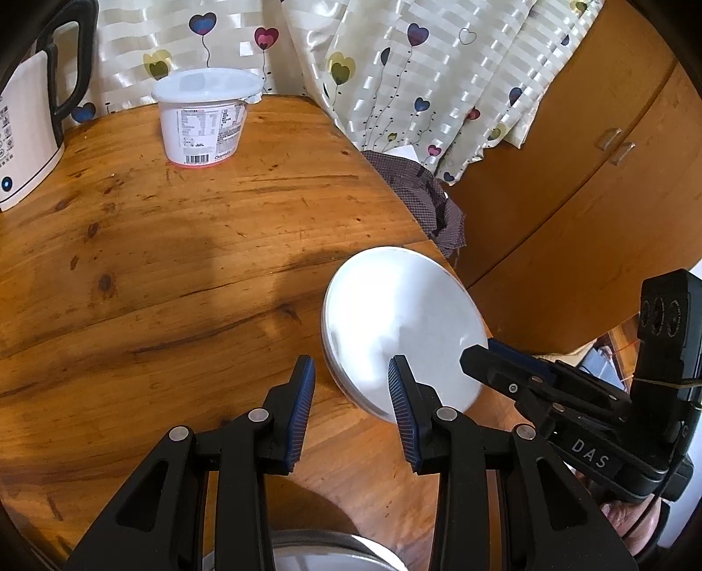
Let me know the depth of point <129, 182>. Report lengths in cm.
18.8cm

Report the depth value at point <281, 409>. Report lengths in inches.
3.3in

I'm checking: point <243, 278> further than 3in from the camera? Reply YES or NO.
YES

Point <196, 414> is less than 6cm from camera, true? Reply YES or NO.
NO

